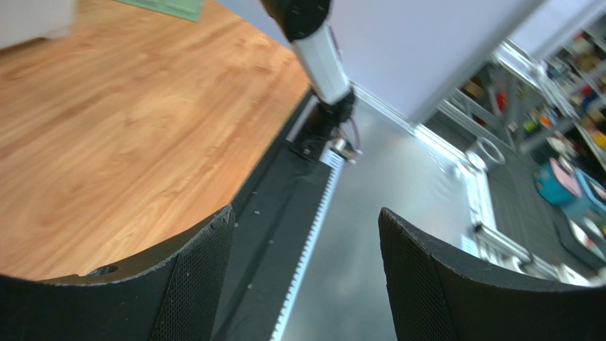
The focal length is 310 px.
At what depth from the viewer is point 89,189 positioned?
40.2 cm

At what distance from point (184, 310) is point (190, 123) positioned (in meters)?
0.51

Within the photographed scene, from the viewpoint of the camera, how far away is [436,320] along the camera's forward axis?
0.267 ft

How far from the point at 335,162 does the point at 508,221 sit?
2.54 m

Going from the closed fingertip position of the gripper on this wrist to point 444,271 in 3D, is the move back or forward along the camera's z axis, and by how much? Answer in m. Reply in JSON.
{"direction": "back", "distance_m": 0.072}

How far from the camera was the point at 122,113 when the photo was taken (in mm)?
492

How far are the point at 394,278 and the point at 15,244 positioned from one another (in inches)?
16.32

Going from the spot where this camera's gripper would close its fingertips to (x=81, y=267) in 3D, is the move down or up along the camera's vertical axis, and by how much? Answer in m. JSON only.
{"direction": "down", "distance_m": 0.089}

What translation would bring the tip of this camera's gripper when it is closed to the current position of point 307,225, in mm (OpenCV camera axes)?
(1, 71, 380)

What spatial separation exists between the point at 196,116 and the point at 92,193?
0.22 m

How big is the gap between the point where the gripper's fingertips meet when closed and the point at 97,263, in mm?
335

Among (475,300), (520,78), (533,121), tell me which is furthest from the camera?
(533,121)

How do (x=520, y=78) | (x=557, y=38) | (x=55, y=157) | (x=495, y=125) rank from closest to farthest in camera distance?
(x=55, y=157)
(x=520, y=78)
(x=557, y=38)
(x=495, y=125)

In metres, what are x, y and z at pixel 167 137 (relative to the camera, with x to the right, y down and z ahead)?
(-0.231, -0.059, 0.506)

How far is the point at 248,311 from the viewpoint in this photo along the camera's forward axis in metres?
0.40

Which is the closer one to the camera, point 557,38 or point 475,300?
point 475,300

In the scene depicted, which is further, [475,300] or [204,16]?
[204,16]

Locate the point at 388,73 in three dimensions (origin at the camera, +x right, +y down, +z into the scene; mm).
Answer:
(229, -283, 865)

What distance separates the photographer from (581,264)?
270.9 centimetres

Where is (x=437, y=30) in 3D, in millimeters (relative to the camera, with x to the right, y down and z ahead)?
(324, -357, 758)

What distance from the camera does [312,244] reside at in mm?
513

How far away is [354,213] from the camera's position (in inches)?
23.65

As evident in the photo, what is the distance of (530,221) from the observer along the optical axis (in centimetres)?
274.2

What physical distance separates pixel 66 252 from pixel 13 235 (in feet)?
0.18

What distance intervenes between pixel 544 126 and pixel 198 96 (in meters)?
4.59

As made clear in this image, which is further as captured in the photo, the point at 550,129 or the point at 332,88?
the point at 550,129

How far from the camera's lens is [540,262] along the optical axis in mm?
767
